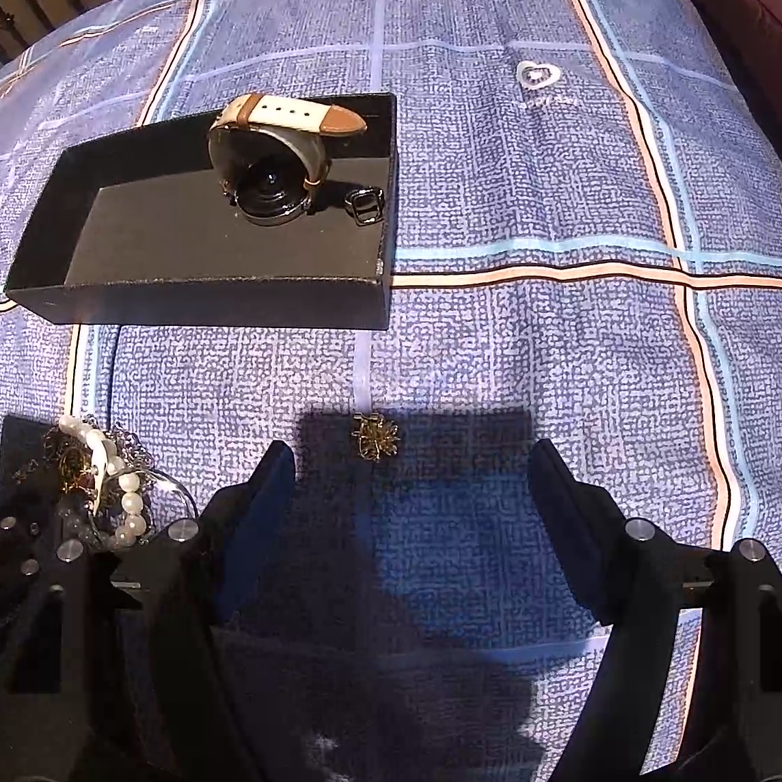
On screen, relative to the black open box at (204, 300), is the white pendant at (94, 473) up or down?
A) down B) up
A

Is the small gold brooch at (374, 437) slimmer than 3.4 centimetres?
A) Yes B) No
A

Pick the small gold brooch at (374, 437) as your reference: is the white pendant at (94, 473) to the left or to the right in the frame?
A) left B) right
A

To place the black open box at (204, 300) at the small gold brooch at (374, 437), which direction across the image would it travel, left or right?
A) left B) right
B

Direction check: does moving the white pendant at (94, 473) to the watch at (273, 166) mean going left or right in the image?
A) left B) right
B

